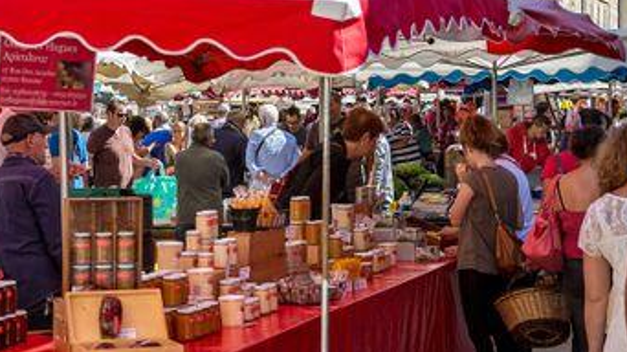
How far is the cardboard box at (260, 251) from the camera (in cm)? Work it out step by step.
Edge pixels: (261, 229), (261, 282)
Physical size ~ 23.4 cm
Size in pixels = 282 - 229 = 53 px
Focal length ~ 1630 px
Distance = focal length * physical size / size in pixels = 1630 * 23.4 / 53 = 719.7 cm
